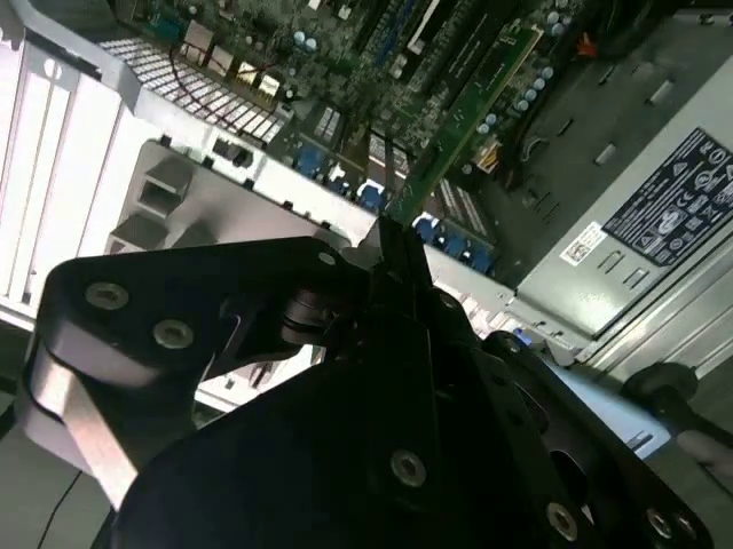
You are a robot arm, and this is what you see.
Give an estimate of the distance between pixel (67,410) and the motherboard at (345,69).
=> 0.323m
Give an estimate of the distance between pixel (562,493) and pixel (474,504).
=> 0.014m
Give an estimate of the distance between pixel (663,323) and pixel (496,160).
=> 0.290m
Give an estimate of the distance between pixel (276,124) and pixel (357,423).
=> 0.279m
